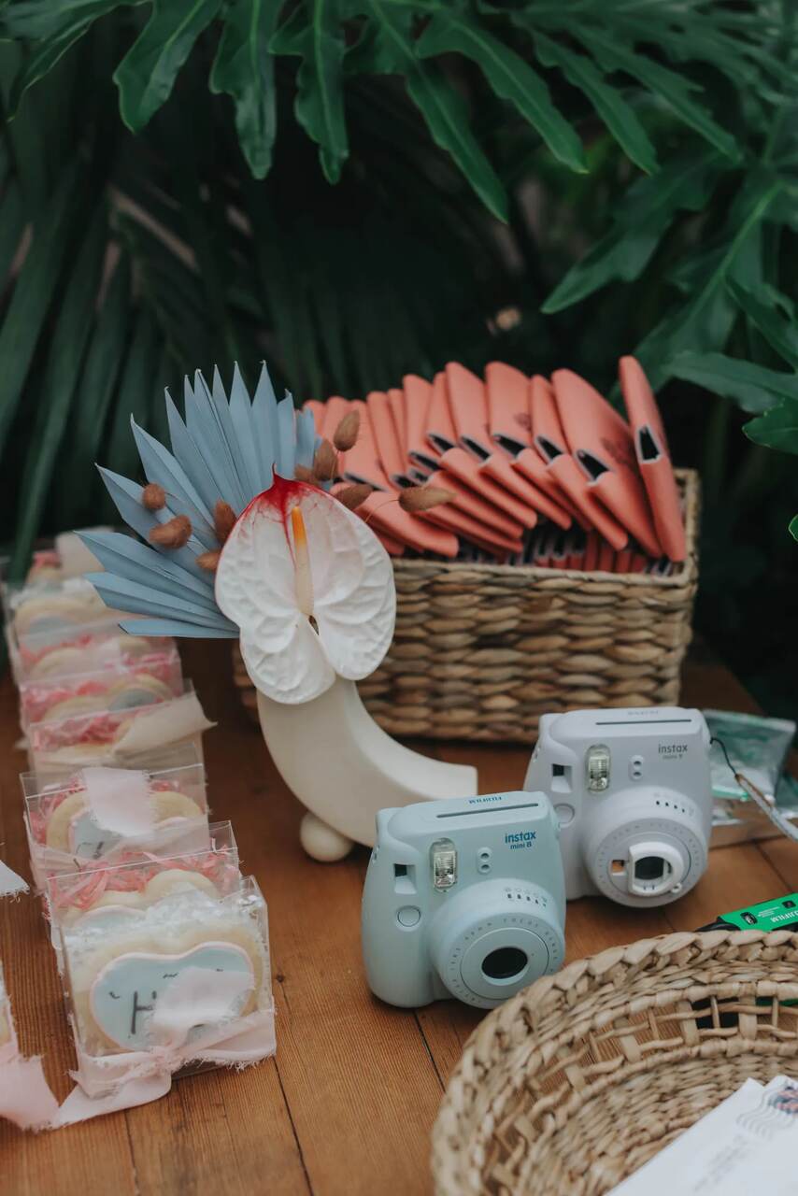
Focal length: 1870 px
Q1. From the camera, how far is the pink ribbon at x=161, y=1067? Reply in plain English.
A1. Estimated at 1.02 meters.

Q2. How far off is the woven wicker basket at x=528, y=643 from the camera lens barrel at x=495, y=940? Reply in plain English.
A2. About 0.27 meters apart.

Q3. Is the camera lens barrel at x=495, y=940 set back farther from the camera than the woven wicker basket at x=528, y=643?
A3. nope

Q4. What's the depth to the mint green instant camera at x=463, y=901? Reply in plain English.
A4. The mint green instant camera at x=463, y=901 sits about 1.05 meters away.

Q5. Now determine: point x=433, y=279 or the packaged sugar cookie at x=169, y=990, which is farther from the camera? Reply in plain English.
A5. Point x=433, y=279, it's more distant.

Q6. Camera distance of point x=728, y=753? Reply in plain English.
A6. Point x=728, y=753 sits about 1.30 meters away.

